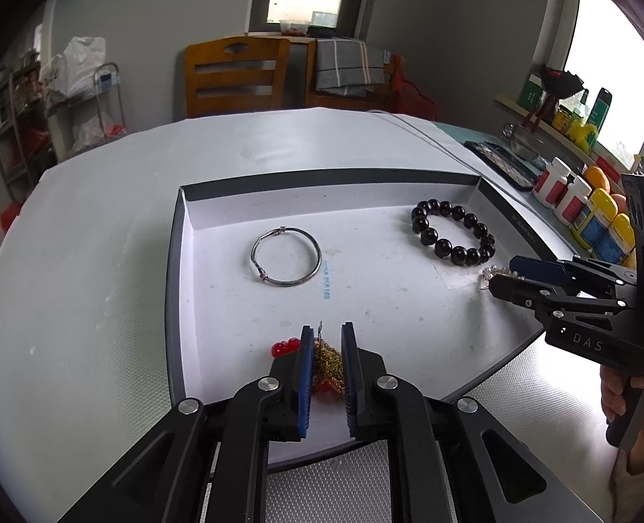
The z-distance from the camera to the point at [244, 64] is 78.1 centimetres.
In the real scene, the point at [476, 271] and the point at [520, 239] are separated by 7.7 centimetres, point to point.
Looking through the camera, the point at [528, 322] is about 16.5 centimetres away.
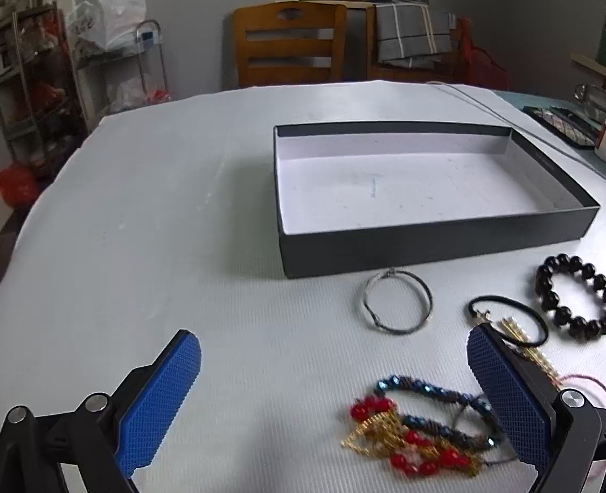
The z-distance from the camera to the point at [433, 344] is 18.4 centimetres.
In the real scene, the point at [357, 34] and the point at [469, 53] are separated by 43.2 centimetres, point to point.
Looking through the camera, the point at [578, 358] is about 15.8 centimetres away.
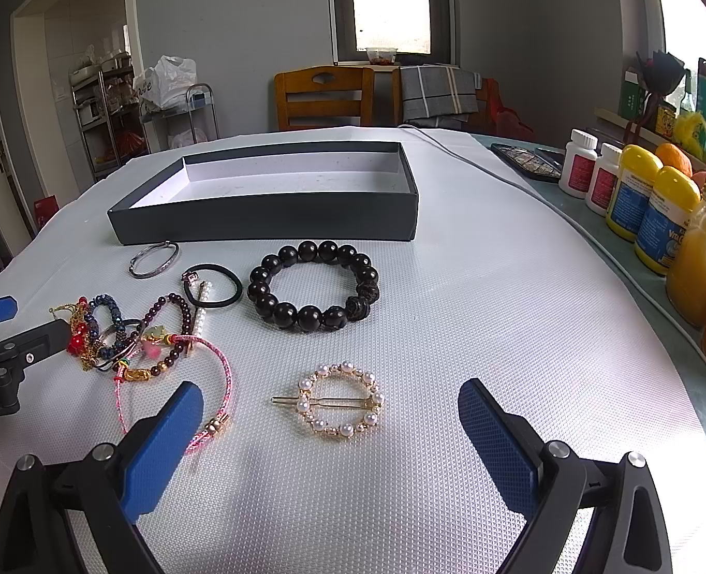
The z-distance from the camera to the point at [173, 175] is 35.0 centimetres.
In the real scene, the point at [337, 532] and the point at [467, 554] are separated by 5.2 centimetres, point to point.
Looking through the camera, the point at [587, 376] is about 14.5 centimetres away.
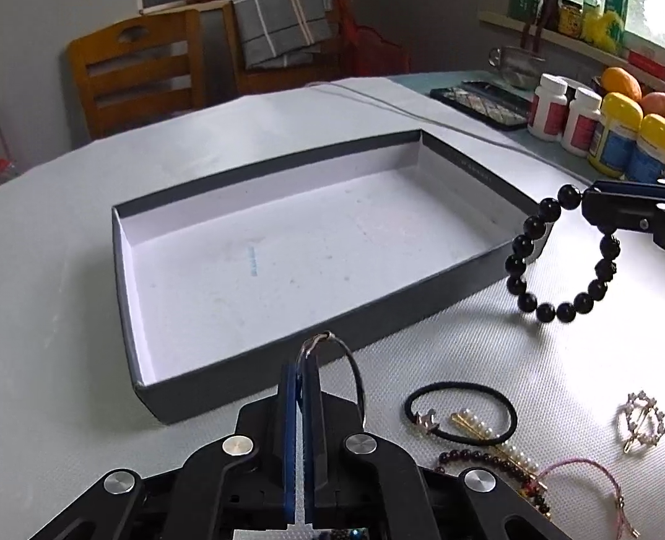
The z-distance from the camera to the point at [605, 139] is 38.3 centimetres.
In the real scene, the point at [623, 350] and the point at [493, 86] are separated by 59.1 centimetres, point to point.
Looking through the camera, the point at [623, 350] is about 21.1 centimetres away.
